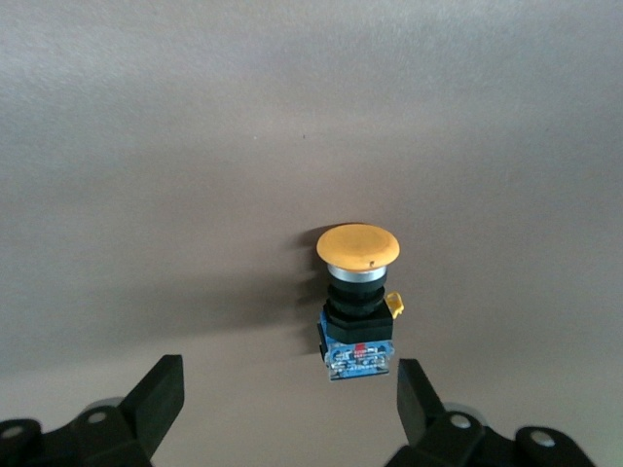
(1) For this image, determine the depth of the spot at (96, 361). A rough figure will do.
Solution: ~21 centimetres.
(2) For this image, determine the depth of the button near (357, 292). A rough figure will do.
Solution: ~18 centimetres.
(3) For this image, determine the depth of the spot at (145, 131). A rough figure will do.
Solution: ~16 centimetres.
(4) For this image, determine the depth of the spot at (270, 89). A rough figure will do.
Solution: ~16 centimetres.
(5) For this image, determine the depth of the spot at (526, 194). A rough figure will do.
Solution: ~20 centimetres.
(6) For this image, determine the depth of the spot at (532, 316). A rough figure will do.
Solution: ~24 centimetres.
